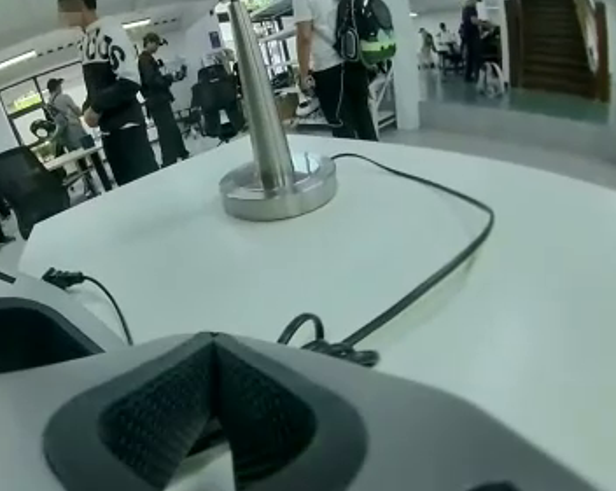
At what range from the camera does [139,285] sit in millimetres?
211

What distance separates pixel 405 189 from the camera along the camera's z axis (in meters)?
0.30

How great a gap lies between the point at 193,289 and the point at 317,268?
0.10 m

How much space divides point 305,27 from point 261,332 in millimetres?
1662

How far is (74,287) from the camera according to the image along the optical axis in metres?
0.20

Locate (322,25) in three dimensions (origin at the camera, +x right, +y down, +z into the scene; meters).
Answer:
(0.174, -1.209, 1.235)

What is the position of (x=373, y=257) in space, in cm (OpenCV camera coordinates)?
(5.2, 1.0, 22.2)

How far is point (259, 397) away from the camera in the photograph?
87 millimetres

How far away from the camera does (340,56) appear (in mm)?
1342

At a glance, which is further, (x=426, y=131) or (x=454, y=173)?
(x=426, y=131)

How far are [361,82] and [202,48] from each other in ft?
12.60

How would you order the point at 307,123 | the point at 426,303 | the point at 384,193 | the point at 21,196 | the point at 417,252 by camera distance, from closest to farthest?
the point at 426,303, the point at 417,252, the point at 384,193, the point at 21,196, the point at 307,123

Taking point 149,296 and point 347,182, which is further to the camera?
point 347,182

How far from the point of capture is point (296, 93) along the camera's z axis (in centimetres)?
349.6

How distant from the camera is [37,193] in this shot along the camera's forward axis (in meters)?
0.97

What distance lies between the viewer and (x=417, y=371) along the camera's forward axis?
5.76 inches

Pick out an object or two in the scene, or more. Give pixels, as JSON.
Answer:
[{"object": "table", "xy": [560, 290]}]

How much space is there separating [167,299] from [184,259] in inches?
2.14
